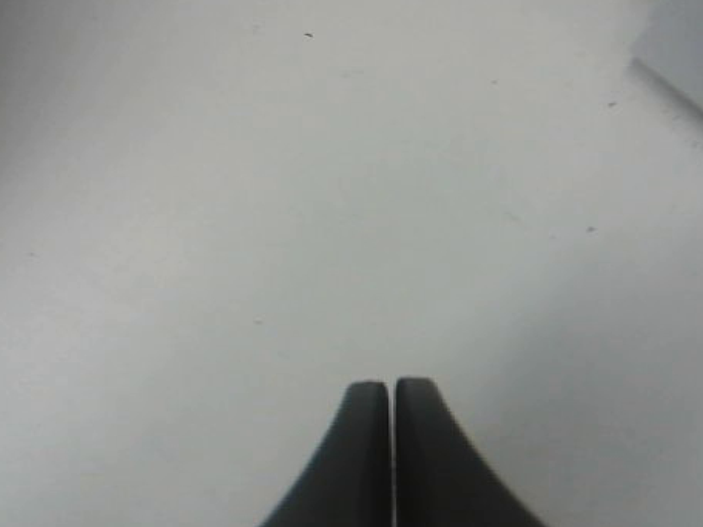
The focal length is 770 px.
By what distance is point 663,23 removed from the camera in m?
0.22

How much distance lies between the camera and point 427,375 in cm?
25.3

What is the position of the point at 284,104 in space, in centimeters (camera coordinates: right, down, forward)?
(-2.2, -5.3, 25.5)

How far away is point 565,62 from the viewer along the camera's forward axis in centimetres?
26.3

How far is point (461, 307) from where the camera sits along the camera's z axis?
10.04 inches

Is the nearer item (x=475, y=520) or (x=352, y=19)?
(x=475, y=520)

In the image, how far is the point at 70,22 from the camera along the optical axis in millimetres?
252

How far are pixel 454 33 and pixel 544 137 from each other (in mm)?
48

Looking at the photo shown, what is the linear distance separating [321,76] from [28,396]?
0.449 ft

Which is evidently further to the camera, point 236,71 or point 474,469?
point 236,71

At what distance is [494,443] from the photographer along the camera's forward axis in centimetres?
25.3

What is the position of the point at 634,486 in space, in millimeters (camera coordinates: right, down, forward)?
(93, 73, 256)

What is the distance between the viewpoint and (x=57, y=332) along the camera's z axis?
0.24 meters

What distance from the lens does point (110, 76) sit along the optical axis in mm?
252

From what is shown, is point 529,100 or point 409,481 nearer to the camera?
point 409,481

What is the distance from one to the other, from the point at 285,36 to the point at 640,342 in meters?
0.16

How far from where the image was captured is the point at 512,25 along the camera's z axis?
262mm

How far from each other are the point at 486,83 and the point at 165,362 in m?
0.14

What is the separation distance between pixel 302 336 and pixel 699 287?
0.14 m

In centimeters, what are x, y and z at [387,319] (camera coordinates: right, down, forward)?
(1.2, 1.8, 25.3)

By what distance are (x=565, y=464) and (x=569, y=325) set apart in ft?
0.15
